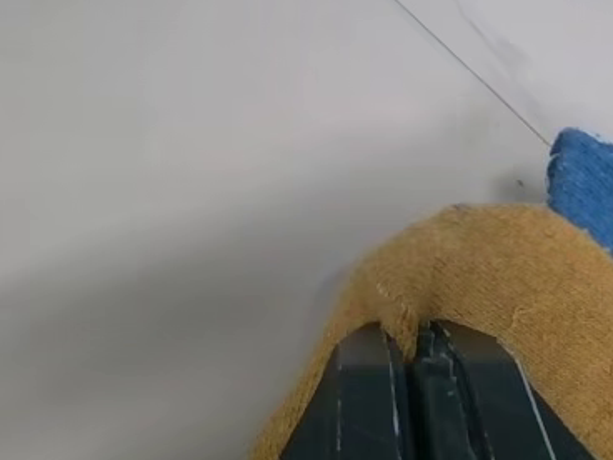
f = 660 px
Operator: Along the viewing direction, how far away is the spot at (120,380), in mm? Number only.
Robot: 112
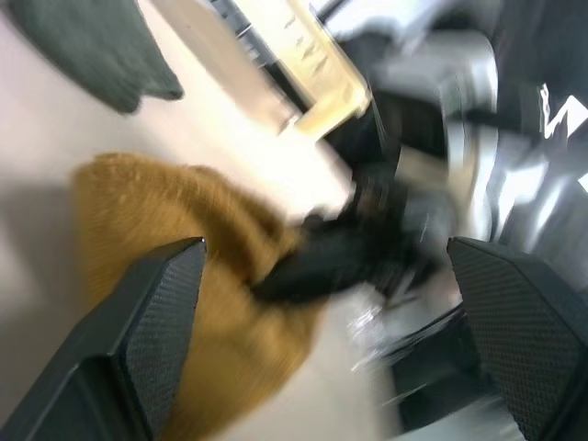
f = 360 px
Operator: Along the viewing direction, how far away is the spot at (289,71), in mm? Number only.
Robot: 358
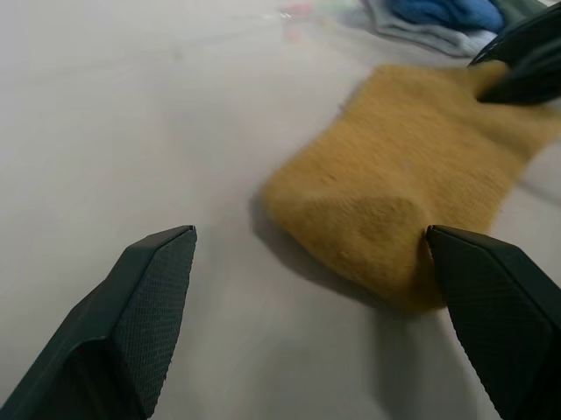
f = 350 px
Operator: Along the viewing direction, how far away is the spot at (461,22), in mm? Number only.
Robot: 227
